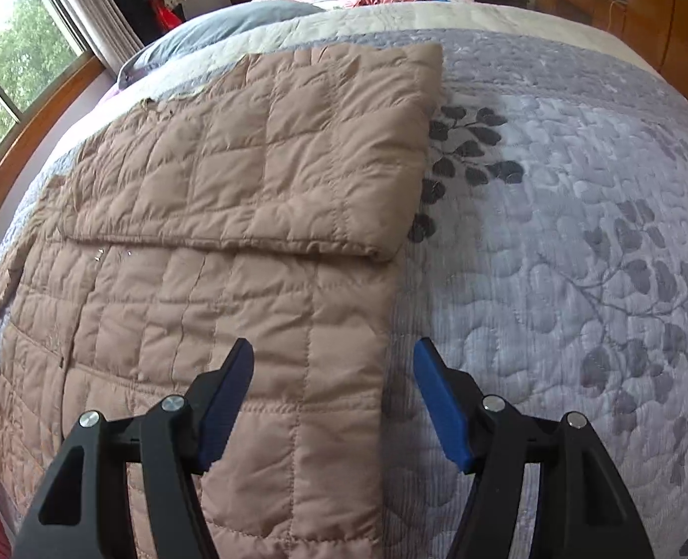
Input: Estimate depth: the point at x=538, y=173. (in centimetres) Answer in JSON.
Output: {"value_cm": 16.0}
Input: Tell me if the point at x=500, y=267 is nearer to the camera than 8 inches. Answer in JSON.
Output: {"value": true}
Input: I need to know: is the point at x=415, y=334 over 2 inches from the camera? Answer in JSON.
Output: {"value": true}
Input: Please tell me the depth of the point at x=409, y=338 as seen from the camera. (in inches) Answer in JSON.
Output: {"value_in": 5.5}
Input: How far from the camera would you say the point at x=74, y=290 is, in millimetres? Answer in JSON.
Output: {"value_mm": 180}
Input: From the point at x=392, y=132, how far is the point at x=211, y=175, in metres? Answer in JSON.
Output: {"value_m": 0.120}
